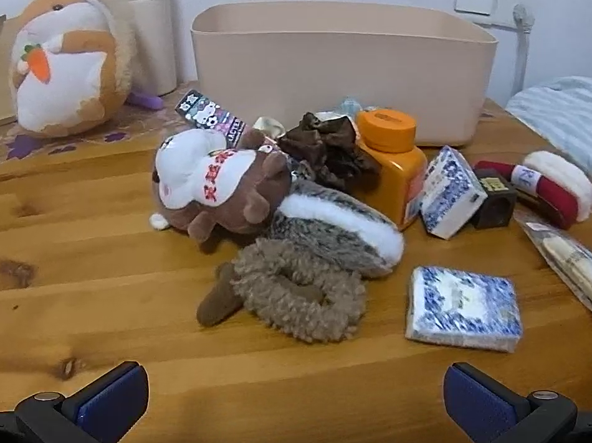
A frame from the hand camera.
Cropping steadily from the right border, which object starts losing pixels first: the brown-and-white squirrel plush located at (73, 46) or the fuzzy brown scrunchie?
the fuzzy brown scrunchie
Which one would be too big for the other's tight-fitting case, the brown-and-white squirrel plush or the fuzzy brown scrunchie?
the brown-and-white squirrel plush
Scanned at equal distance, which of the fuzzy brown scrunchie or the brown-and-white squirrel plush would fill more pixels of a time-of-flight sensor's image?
the brown-and-white squirrel plush
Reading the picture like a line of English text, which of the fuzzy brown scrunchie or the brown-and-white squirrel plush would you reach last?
the fuzzy brown scrunchie
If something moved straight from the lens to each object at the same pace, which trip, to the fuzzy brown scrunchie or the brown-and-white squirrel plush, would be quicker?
the fuzzy brown scrunchie
